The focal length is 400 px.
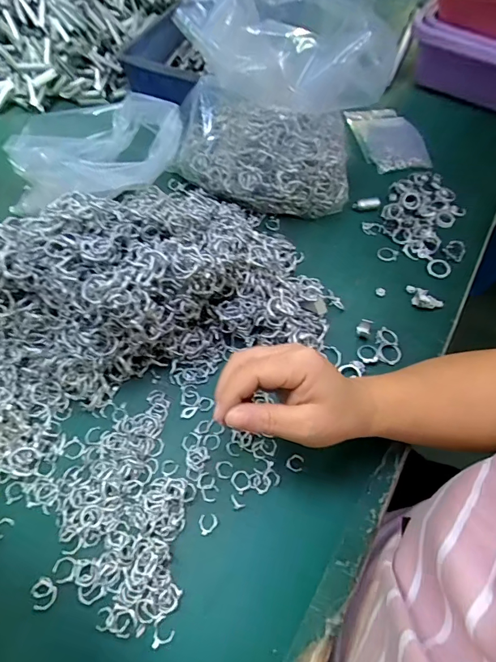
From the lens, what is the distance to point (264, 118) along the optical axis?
44.9cm

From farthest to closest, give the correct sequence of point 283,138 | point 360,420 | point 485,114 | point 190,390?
point 485,114 > point 283,138 > point 190,390 > point 360,420

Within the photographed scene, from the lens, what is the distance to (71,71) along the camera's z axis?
24.68 inches

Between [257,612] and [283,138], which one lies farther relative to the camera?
[283,138]

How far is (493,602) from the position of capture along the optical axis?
21.2 centimetres

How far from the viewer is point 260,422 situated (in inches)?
10.47

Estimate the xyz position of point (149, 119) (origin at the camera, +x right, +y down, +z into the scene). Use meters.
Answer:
(-0.112, -0.238, 0.453)

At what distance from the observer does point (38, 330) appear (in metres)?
0.36

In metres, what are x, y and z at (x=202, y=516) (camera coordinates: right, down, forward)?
(-0.038, 0.153, 0.330)

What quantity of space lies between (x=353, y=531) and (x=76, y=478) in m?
0.24

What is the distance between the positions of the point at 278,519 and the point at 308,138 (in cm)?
38.6

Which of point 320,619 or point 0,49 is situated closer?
point 320,619

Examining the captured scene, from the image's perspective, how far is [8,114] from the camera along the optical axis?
61.7cm

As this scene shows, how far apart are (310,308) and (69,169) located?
0.910 feet

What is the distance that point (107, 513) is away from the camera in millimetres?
326

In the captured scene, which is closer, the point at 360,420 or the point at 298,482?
the point at 360,420

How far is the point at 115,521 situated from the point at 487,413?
0.31m

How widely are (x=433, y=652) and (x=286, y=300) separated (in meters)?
0.28

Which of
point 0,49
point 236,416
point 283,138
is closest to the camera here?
point 236,416

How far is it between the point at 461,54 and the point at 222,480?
59.1cm

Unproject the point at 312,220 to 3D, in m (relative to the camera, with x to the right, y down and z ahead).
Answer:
(0.080, -0.138, 0.501)

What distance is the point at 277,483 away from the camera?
13.55 inches

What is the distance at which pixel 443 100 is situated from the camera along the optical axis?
584 mm
